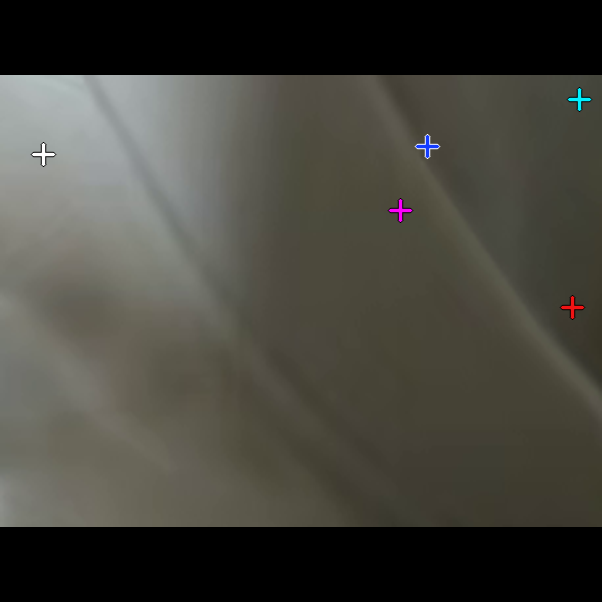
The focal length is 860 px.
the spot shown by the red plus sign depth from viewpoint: 10.0 centimetres
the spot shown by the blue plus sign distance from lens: 9.7 centimetres
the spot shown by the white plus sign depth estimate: 10.1 centimetres
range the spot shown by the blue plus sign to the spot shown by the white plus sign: 4.5 centimetres
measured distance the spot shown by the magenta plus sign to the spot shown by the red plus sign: 2.3 centimetres
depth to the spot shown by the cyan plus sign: 9.7 centimetres
